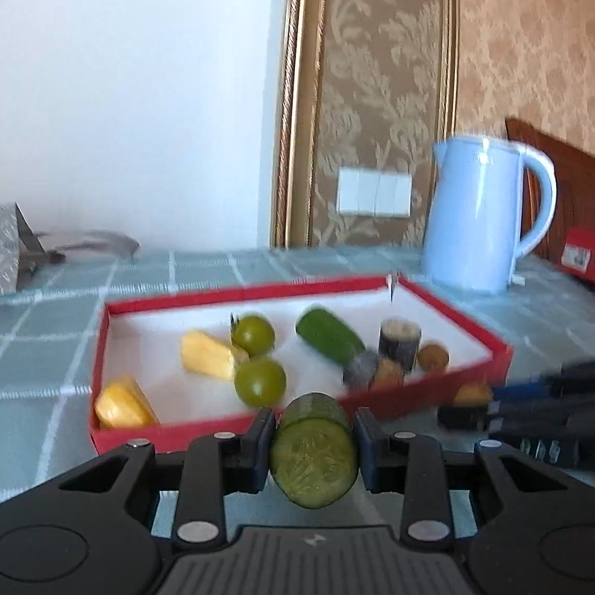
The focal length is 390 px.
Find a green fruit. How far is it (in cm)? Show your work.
Pixel: (261, 379)
Endpoints: (234, 382), (286, 382)
Apparent size = 286 - 234 = 52 px
Physical size ≈ 3.4 cm
Distance = focal length · physical size / apparent size = 390 · 3.4 / 52 = 25.5 cm
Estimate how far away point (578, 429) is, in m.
0.126
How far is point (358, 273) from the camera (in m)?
0.579
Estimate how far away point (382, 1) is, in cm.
60.9
